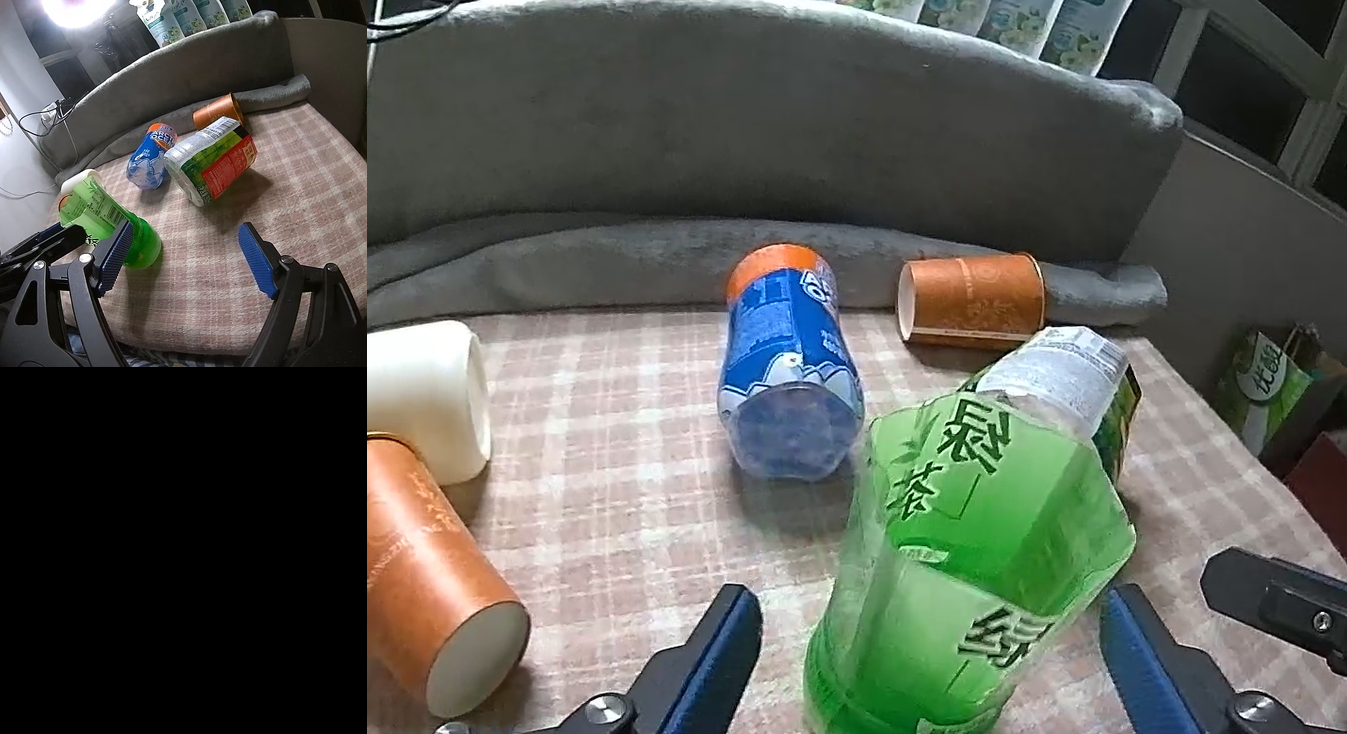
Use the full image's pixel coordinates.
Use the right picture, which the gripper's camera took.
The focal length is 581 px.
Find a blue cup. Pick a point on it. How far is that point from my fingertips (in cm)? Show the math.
Where the fingertips would meet: at (930, 592), depth ≈ 13.1 cm
Blue cup: at (793, 380), depth ≈ 22.1 cm
Ahead = object depth − fingertip depth = 22.1 − 13.1 = 9.0 cm
Right of the fingertips ≈ -5.4 cm
Down from the fingertips ≈ -5.8 cm
Total distance = √(ahead² + right² + down²) = √(9.0² + (-5.4)² + (-5.8)²) = 12.0 cm
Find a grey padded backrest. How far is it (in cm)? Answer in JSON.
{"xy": [661, 127], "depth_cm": 29.0}
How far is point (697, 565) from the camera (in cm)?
21.5
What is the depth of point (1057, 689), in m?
0.216
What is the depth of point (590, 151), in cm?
28.0
